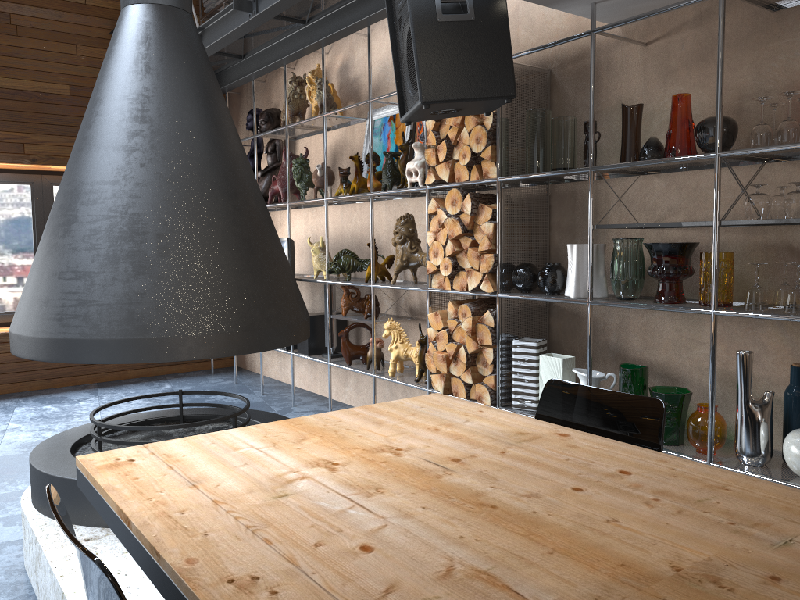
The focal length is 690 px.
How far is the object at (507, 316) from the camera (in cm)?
361.2
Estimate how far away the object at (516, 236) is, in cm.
356.3
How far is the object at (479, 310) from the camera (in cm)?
377.1
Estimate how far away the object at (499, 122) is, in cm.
351.3
